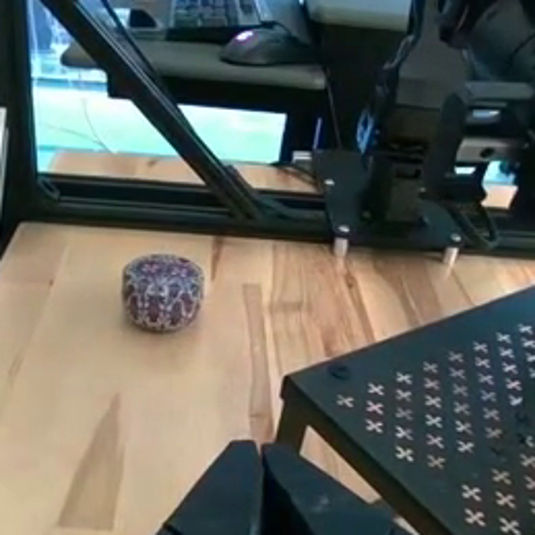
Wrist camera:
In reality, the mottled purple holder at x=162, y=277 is 6.0 cm wide.
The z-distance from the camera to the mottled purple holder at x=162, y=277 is 50.3 cm.
